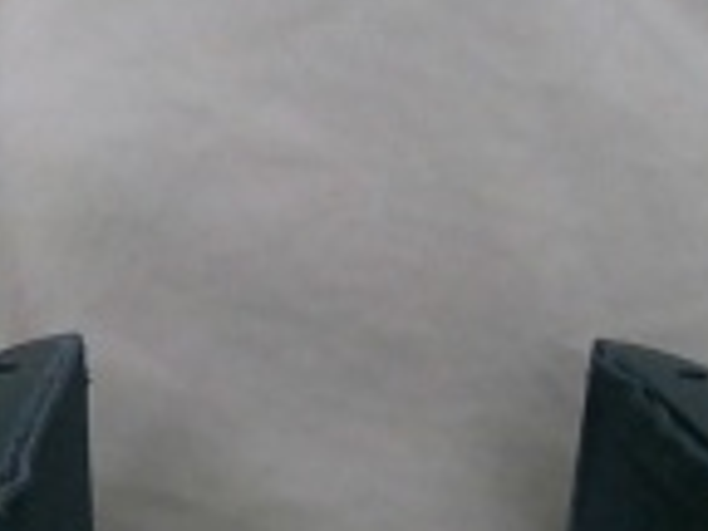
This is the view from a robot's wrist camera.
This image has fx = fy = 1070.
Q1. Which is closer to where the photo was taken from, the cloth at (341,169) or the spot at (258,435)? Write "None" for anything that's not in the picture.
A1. spot at (258,435)

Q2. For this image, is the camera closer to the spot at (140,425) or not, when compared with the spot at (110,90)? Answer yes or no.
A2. Yes.

